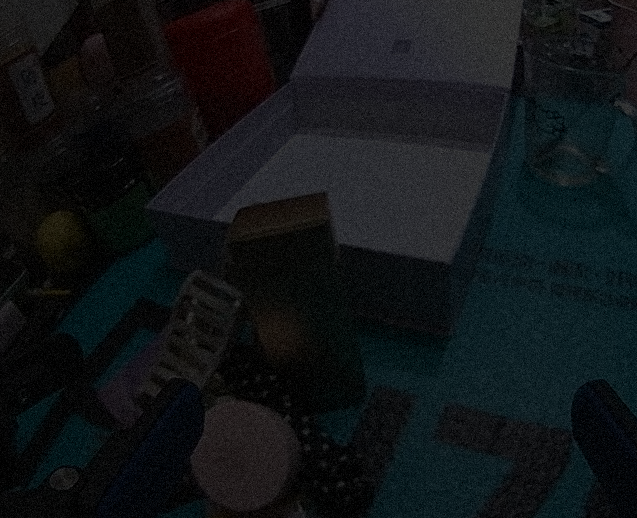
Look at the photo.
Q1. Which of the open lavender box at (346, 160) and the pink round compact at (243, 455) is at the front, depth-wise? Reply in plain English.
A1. Weighing the open lavender box at (346, 160) against the pink round compact at (243, 455) for camera distance, the nearer is the pink round compact.

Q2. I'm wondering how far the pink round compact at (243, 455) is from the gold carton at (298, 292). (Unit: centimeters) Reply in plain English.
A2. The straight-line distance between the gold carton at (298, 292) and the pink round compact at (243, 455) is 7.6 cm.

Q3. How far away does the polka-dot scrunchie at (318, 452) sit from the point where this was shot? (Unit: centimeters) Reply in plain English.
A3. The polka-dot scrunchie at (318, 452) sits 18.7 cm from the camera.

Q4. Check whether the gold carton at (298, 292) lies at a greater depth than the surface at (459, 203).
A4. No.

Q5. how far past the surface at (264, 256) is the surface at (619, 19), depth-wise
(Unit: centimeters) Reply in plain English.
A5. The difference in camera distance, the surface at (619, 19) minus the surface at (264, 256), is 15.2 cm.

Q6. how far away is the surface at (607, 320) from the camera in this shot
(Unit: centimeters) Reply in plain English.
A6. As far as I can tell, the surface at (607, 320) is 22.6 cm from the camera.

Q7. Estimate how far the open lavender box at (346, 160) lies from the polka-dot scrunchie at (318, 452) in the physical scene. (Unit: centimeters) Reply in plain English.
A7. The polka-dot scrunchie at (318, 452) and the open lavender box at (346, 160) sit about 28.0 cm from each other.

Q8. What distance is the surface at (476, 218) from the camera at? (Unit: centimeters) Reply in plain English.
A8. In this image, the depth of the surface at (476, 218) is roughly 25.3 cm.

